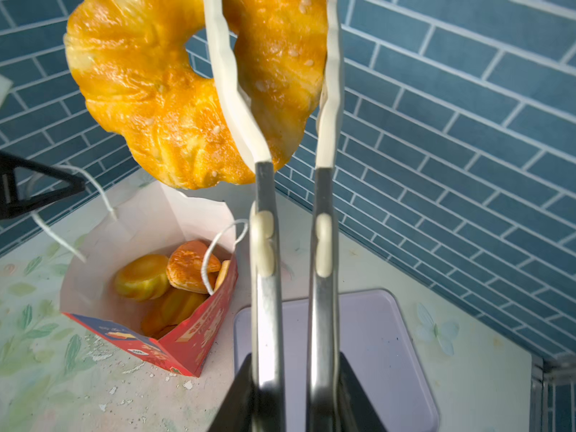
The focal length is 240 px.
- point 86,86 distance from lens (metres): 0.130
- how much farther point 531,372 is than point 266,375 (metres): 0.472
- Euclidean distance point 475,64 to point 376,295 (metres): 0.456
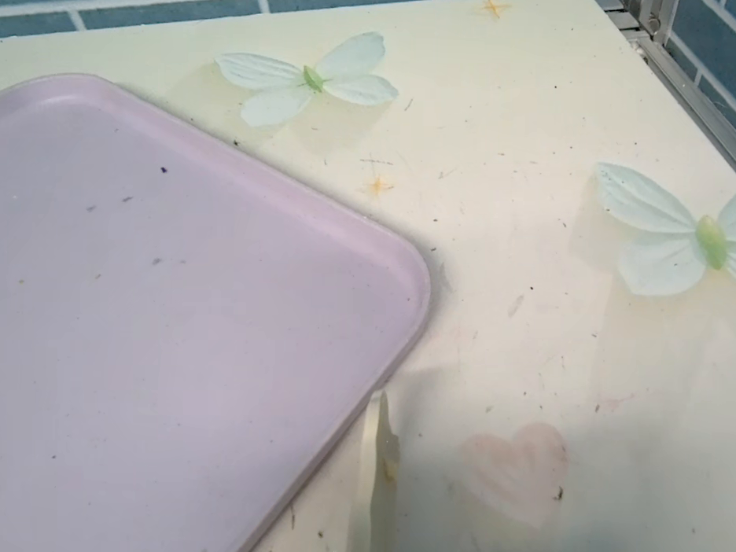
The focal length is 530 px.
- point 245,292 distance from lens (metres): 0.231
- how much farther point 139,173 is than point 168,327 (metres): 0.062
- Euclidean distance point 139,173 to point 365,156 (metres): 0.109
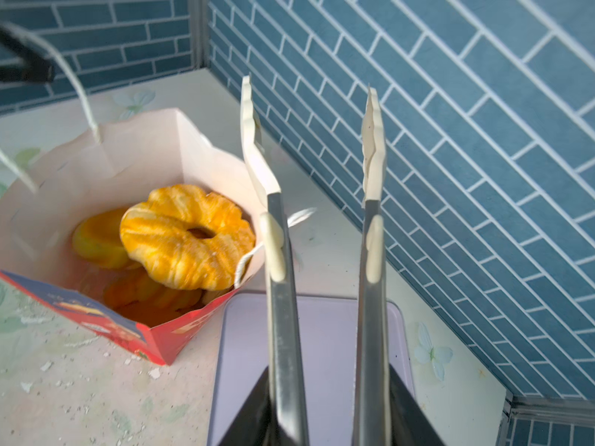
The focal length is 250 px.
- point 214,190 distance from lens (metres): 0.334
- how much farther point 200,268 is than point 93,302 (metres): 0.071
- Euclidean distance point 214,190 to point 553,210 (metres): 0.497
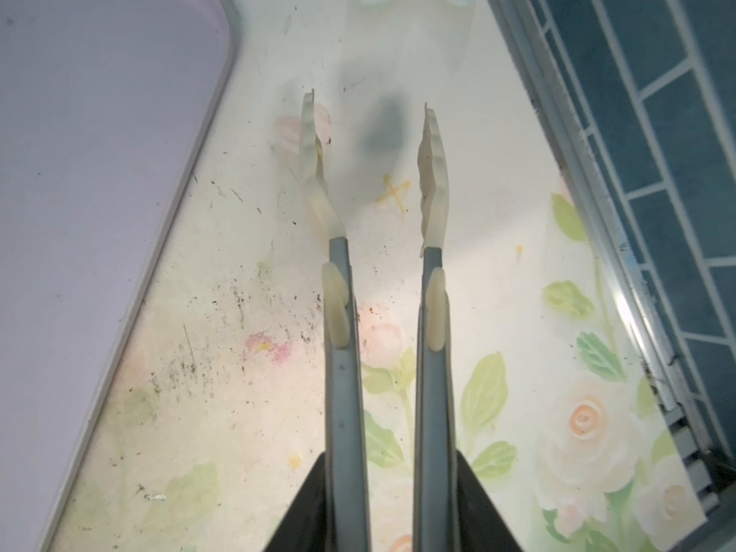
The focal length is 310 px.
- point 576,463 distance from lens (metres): 0.211
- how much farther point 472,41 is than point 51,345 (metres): 0.034
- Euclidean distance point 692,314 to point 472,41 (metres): 0.272
